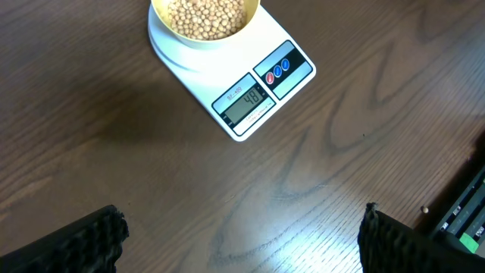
Estimate the sideways and vertical offset of the bowl at <195, 44> from the gripper's line of sight. Measure in cm. 5.3 cm left, 4.4 cm up.
Under 51 cm from my fingertips to the scale at <243, 78>? Reply YES or NO. YES.
Given the gripper's current pointing direction, how far ahead of the fingertips is the bowl at <195, 44>? Measure in cm. 21.5 cm.
